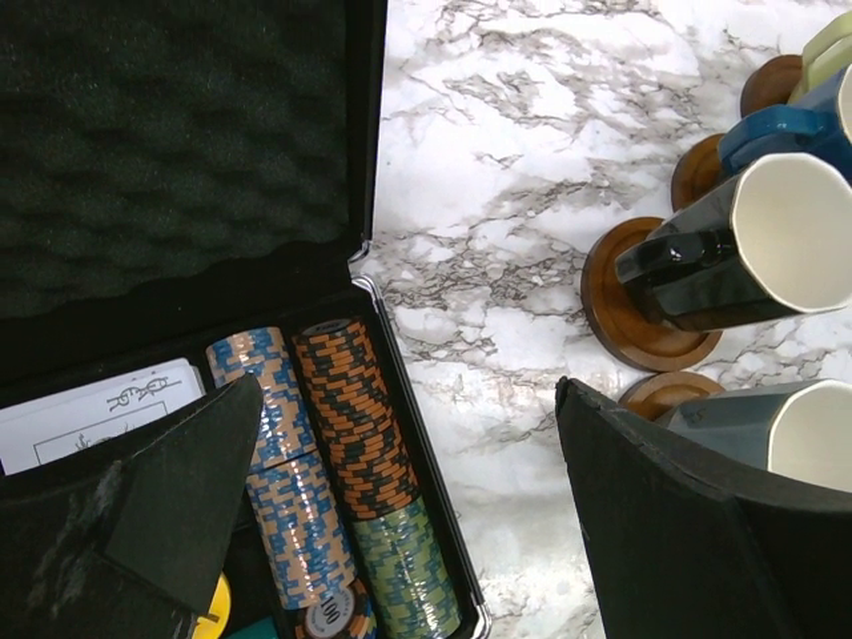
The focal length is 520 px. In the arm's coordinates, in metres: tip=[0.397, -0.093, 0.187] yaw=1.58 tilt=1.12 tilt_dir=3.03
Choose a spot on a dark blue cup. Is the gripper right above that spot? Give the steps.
Dark blue cup: at (815, 125)
Spot straight below the gripper: (360, 416)
Error right in the image ≈ 0.233 m
Error up in the image ≈ 0.152 m
Image right, in the arm's axes = (cos(yaw), sin(yaw)) = (cos(1.58), sin(1.58)) = (-0.009, 1.000)
Image up, in the arm's axes = (-sin(yaw), cos(yaw)) = (-1.000, -0.009)
Move = error right * image right + error up * image up = 0.233 * (-0.009, 1.000) + 0.152 * (-1.000, -0.009) = (-0.154, 0.232) m
New position = tip + move = (0.397, -0.093) + (-0.154, 0.232) = (0.243, 0.139) m
Distance to move = sqrt((-0.154)^2 + 0.232^2) = 0.278 m
Lined up (within 0.02 m)? 0.278 >= 0.02, so no
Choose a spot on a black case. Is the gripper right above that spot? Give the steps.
Black case: at (69, 340)
Spot straight below the gripper: (360, 416)
Error right in the image ≈ -0.139 m
Error up in the image ≈ 0.034 m
Image right, in the arm's axes = (cos(yaw), sin(yaw)) = (cos(1.58), sin(1.58)) = (-0.009, 1.000)
Image up, in the arm's axes = (-sin(yaw), cos(yaw)) = (-1.000, -0.009)
Move = error right * image right + error up * image up = -0.139 * (-0.009, 1.000) + 0.034 * (-1.000, -0.009) = (-0.033, -0.139) m
New position = tip + move = (0.397, -0.093) + (-0.033, -0.139) = (0.364, -0.232) m
Distance to move = sqrt((-0.033)^2 + (-0.139)^2) = 0.143 m
Lined up (within 0.02 m)? 0.143 >= 0.02, so no
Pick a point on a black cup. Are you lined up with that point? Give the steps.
Black cup: at (759, 252)
Spot straight below the gripper: (360, 416)
Error right in the image ≈ 0.183 m
Error up in the image ≈ 0.074 m
Image right, in the arm's axes = (cos(yaw), sin(yaw)) = (cos(1.58), sin(1.58)) = (-0.009, 1.000)
Image up, in the arm's axes = (-sin(yaw), cos(yaw)) = (-1.000, -0.009)
Move = error right * image right + error up * image up = 0.183 * (-0.009, 1.000) + 0.074 * (-1.000, -0.009) = (-0.076, 0.182) m
New position = tip + move = (0.397, -0.093) + (-0.076, 0.182) = (0.321, 0.089) m
Distance to move = sqrt((-0.076)^2 + 0.182^2) = 0.197 m
Lined up (within 0.02 m)? 0.197 >= 0.02, so no
